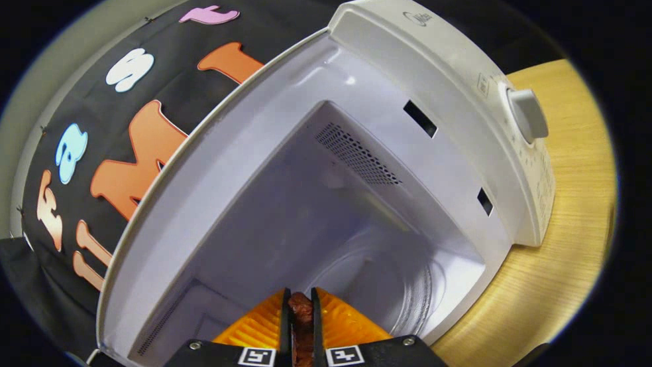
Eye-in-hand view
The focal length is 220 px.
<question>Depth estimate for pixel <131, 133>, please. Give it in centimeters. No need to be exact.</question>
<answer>About 39 centimeters.</answer>
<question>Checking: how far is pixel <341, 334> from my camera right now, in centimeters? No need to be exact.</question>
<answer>About 8 centimeters.</answer>
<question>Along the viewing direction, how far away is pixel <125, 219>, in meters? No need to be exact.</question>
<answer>About 0.37 meters.</answer>
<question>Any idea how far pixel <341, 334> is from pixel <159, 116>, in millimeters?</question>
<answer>About 640 millimeters.</answer>
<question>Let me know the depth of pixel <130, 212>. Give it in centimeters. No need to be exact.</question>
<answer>About 38 centimeters.</answer>
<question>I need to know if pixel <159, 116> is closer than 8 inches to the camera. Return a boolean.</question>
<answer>False</answer>
